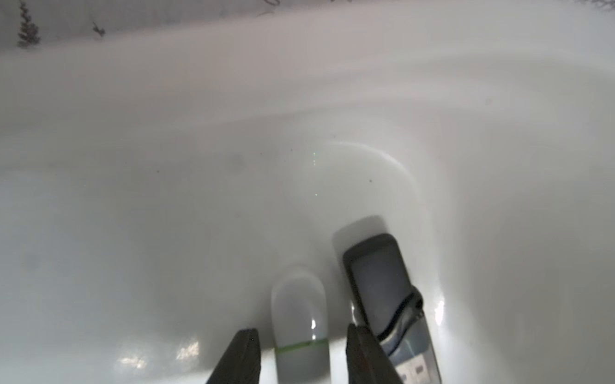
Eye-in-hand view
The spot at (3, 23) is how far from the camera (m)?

It's about 0.07 metres away.

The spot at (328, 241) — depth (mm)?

About 94 millimetres.

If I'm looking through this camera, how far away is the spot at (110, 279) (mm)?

The spot at (110, 279) sits about 85 millimetres away.

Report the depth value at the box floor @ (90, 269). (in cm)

I'd estimate 8 centimetres.

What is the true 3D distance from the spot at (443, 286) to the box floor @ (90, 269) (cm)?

It comes to 10 centimetres.

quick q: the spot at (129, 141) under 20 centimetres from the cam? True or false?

true

